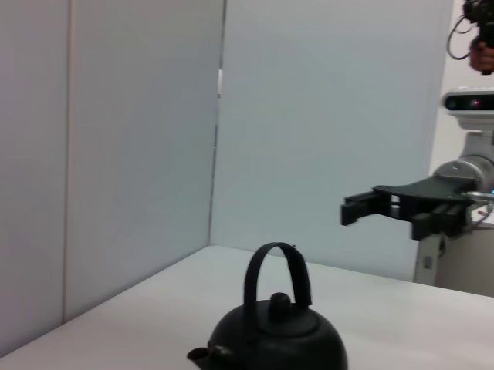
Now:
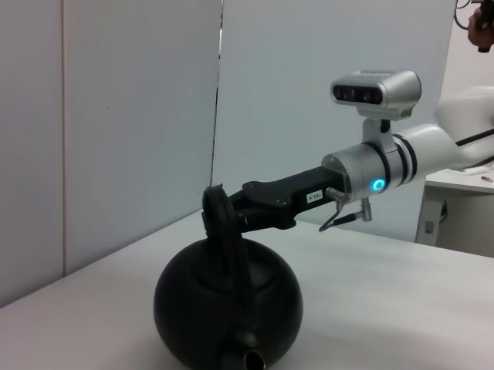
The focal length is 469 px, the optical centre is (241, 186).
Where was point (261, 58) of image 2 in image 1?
[259, 101]
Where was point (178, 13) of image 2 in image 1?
[179, 60]
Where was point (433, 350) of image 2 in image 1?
out of view
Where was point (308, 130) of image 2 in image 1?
[306, 170]
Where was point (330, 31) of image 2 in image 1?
[326, 75]
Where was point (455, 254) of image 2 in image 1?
[455, 294]
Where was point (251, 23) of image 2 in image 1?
[249, 68]
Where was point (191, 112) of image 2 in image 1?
[191, 153]
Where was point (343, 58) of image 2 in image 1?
[339, 101]
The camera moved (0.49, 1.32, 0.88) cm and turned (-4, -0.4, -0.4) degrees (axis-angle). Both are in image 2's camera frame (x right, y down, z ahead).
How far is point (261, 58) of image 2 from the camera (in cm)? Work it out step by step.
Same point in image 1: (259, 101)
Lens distortion: small
Corrected for the turn = (259, 101) rotated by (4, 0.4, 0.4) degrees = (263, 67)
Disparity in y = 67 − 58 = 9 px, too small to triangulate
Estimated depth ≈ 87.5 cm
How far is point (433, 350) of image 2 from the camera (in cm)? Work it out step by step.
Same point in image 1: out of view, so can't triangulate
Estimated depth ≈ 48.8 cm
